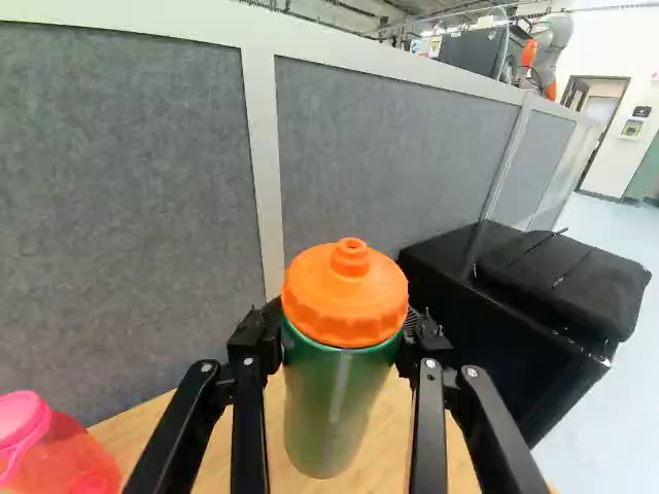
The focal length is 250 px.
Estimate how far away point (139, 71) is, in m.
0.24
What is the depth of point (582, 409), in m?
1.03
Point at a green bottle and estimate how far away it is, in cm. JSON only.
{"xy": [344, 290], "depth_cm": 11.7}
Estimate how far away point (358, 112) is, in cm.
41.3
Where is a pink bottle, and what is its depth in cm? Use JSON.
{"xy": [76, 460], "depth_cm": 22.8}
